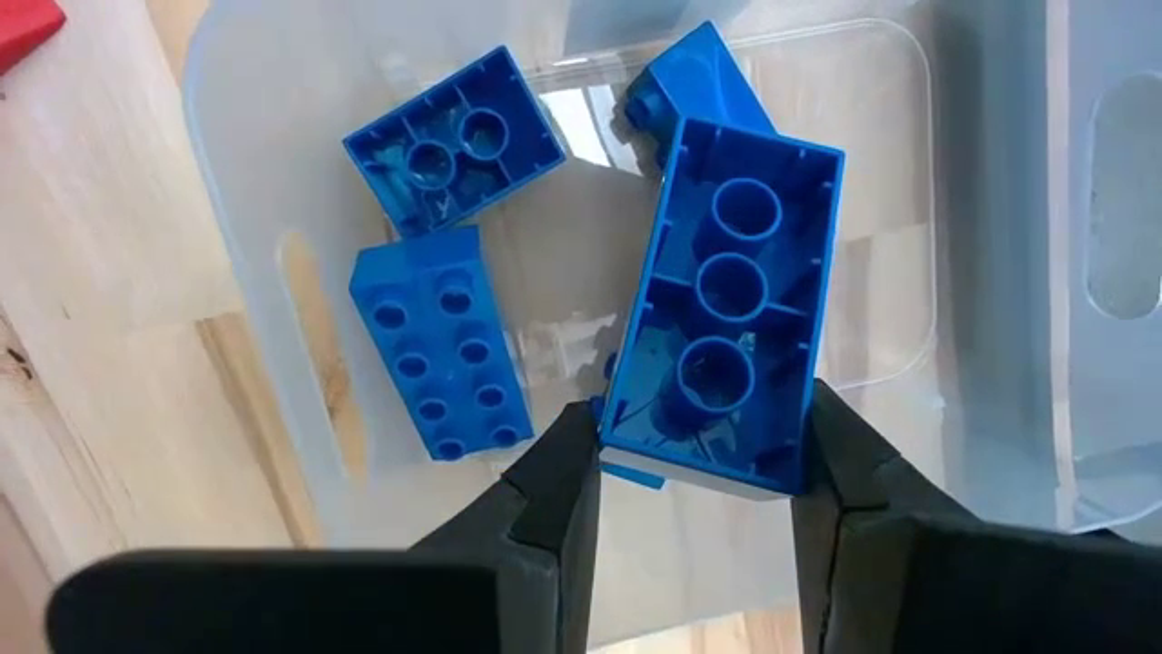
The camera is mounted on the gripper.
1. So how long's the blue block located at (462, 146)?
47 mm
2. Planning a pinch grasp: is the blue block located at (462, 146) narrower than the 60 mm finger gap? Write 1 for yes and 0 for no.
1
